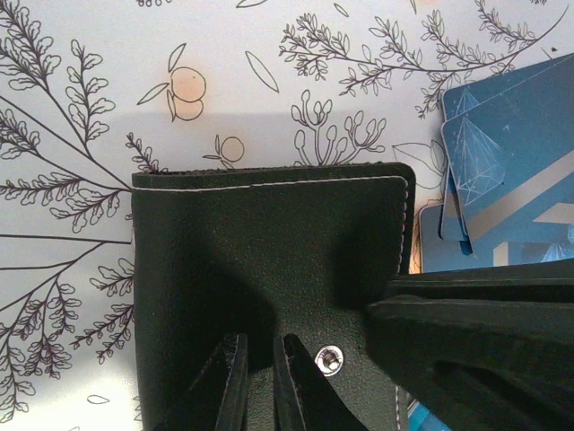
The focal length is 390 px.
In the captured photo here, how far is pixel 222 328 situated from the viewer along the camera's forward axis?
9.2cm

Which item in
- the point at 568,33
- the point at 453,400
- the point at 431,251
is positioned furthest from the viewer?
the point at 568,33

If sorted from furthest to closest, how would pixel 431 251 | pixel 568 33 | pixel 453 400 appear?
pixel 568 33
pixel 431 251
pixel 453 400

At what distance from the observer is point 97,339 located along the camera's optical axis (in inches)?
3.79

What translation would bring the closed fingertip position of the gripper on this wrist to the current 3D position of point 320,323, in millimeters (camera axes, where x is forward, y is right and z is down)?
(7, 15, -6)

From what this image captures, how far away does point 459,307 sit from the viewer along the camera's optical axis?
81 mm

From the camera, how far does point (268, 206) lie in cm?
9.1

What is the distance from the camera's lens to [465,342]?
7.8 centimetres

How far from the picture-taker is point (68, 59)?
0.085 meters

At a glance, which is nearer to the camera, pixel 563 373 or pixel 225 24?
pixel 563 373

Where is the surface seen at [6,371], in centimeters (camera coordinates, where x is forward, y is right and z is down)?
(8.7, -6.8, 3.8)

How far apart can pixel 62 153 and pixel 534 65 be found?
0.171m

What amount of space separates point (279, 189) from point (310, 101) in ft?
0.125

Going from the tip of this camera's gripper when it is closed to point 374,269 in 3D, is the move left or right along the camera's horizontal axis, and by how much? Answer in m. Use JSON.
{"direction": "right", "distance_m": 0.029}

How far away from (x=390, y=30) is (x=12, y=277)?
128mm

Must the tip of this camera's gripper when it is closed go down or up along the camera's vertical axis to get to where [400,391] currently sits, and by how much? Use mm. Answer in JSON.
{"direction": "down", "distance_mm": 18}

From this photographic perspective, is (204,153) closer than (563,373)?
No

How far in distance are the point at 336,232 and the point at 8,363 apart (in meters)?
0.086

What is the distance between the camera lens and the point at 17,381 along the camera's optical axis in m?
0.089

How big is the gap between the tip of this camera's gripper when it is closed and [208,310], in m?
0.018

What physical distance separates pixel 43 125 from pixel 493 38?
0.498 ft

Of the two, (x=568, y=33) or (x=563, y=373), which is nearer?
(x=563, y=373)

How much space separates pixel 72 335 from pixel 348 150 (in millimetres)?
94

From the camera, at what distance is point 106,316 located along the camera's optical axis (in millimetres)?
97

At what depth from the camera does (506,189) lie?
0.157 m

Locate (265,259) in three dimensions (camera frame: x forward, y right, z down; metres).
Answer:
(0.093, -0.005, 0.010)

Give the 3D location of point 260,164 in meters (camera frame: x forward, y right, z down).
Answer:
(0.111, -0.008, -0.014)
